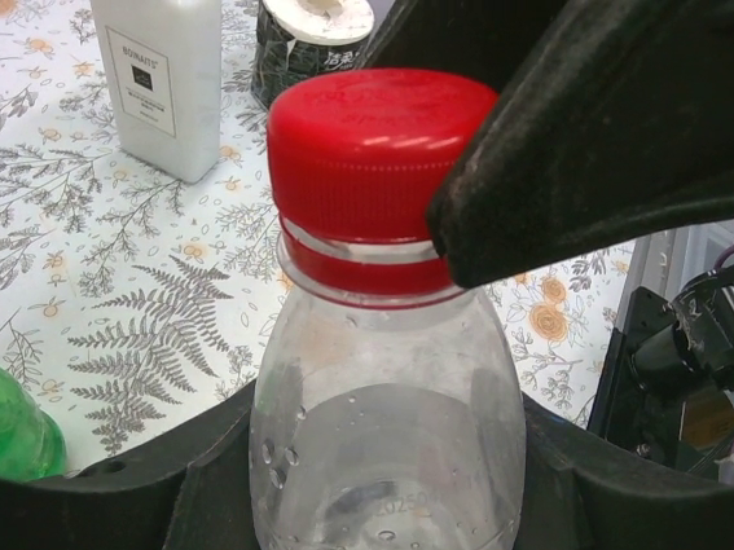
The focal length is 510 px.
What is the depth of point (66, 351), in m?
0.342
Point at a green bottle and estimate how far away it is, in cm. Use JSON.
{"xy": [26, 443], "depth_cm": 24.8}
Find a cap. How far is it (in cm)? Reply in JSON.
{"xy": [365, 143], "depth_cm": 5.7}
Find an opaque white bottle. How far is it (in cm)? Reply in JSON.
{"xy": [161, 44], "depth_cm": 33.1}
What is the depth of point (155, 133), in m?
0.401
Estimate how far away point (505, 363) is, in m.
0.091
